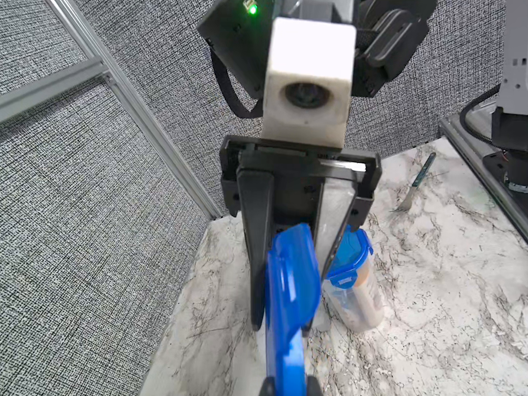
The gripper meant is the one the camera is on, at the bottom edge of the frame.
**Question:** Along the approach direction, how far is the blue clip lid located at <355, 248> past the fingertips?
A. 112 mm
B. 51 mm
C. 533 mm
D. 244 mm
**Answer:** D.

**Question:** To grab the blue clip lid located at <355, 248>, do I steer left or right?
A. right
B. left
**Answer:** A.

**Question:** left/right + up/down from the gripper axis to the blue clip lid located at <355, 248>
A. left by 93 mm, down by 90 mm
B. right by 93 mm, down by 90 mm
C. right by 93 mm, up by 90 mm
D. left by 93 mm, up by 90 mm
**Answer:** B.

